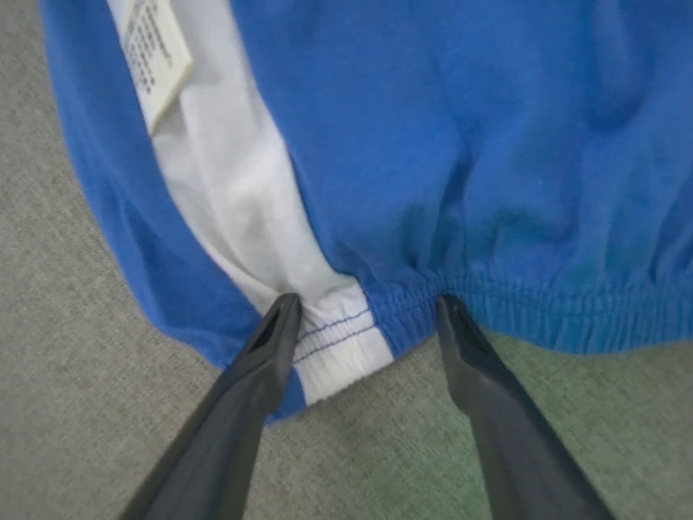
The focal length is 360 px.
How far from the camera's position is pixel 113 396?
11.1cm

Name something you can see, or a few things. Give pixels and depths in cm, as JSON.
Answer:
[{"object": "waistband", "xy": [630, 318], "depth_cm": 8.3}]

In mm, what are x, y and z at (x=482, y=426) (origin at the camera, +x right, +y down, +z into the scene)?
(27, 33, 69)

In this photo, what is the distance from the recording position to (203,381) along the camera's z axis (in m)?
0.105

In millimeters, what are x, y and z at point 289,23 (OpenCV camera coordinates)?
(-14, -56, 85)

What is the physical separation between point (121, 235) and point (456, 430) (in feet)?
0.349

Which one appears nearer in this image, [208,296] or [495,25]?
[495,25]

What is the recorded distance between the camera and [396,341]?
95mm

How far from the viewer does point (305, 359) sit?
99mm

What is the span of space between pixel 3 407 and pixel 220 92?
5.09 inches

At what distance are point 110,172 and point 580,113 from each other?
120 mm

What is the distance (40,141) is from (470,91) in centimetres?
12.5

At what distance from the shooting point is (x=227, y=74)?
86 mm

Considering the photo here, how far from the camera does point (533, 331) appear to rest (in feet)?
0.292

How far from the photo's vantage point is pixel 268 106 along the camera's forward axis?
89 millimetres

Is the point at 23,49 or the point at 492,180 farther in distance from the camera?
the point at 23,49

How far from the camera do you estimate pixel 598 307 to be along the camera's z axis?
8.4 cm

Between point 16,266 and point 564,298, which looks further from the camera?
point 16,266
